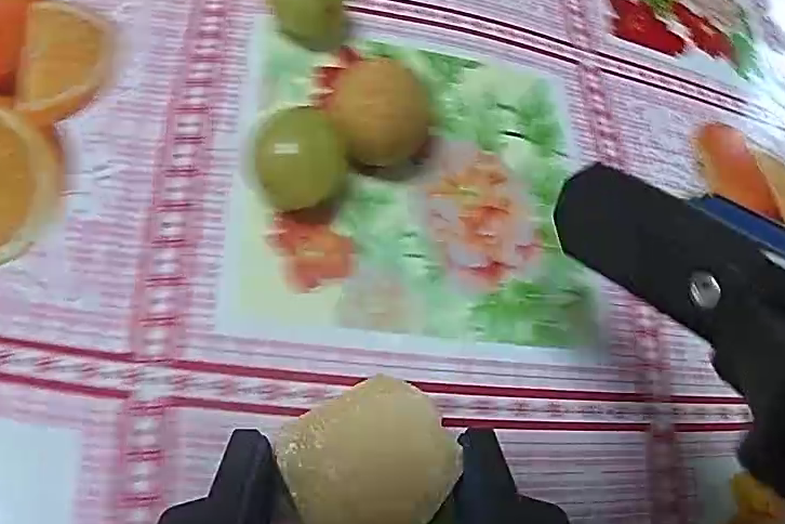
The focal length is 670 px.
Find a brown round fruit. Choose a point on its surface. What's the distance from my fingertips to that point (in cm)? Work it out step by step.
Where the fingertips would meet: pixel (360, 450), depth ≈ 13.1 cm
Brown round fruit: pixel (384, 108), depth ≈ 15.1 cm
Forward = object depth − fingertip depth = 15.1 − 13.1 = 2.0 cm
Right of the fingertips ≈ 0.6 cm
Down from the fingertips ≈ -7.3 cm
Distance = √(forward² + right² + down²) = √(2.0² + 0.6² + (-7.3)²) = 7.6 cm
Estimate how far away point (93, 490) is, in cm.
11.7
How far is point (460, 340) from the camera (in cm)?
15.2
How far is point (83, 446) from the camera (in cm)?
12.0
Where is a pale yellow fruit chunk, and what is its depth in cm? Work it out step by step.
Position in the image: (370, 479)
Edge pixels: (297, 514), (441, 422)
Size in pixels = √((441 − 297)² + (514 − 422)²) = 171 px
True size ≈ 3.1 cm
Depth = focal length × true size ÷ size in pixels = 670 × 3.1 ÷ 171 = 12.1 cm
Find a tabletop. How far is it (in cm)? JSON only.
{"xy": [178, 325], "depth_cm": 13.6}
